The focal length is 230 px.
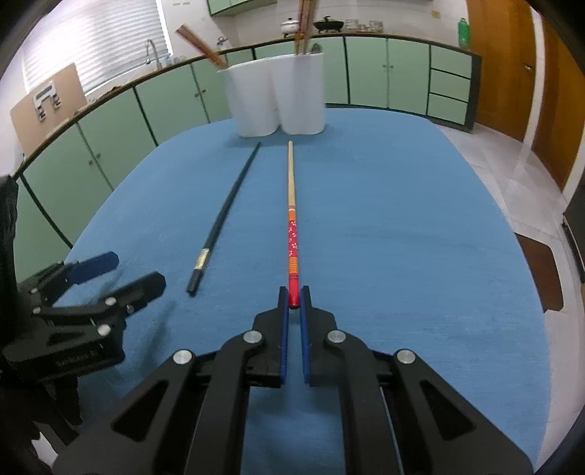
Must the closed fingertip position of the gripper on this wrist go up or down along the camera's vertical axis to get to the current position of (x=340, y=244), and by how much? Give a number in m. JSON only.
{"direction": "up", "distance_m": 0.032}

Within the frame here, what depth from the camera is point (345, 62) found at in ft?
4.777

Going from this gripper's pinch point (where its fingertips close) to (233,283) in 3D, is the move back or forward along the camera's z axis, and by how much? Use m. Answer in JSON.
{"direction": "forward", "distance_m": 0.027}

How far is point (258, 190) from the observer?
0.742 feet

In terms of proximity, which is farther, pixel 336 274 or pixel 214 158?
pixel 214 158

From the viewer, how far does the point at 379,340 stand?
11.4 centimetres

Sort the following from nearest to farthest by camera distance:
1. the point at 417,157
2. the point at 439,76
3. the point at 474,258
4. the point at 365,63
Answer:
the point at 474,258 < the point at 417,157 < the point at 439,76 < the point at 365,63

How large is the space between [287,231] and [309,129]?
19.3 cm

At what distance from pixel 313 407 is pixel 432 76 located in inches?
82.93

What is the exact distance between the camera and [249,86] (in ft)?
0.836

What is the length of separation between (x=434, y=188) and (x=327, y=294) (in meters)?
0.161

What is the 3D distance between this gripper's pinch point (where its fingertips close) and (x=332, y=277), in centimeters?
3.3

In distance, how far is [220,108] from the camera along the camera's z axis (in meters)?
1.577

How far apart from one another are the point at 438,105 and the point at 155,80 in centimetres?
216.6

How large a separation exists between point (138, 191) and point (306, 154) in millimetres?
264

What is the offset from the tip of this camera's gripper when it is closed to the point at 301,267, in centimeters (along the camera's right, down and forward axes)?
(0.5, -1.7, 2.8)

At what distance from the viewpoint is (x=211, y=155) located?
0.308 metres

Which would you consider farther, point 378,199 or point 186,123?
point 186,123

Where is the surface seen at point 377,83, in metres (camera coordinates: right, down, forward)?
(0.725, -1.344, 1.490)

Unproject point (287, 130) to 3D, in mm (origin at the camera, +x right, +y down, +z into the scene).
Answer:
(-9, -163, 308)

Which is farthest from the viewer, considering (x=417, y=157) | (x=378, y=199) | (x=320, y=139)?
(x=320, y=139)

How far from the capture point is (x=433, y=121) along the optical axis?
1487mm

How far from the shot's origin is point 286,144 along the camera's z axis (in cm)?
28.9

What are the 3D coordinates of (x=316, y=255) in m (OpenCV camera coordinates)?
(0.017, 0.012, 0.162)

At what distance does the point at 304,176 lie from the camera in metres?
0.230

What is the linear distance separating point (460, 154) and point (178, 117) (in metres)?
1.641

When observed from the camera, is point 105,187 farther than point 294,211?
Yes
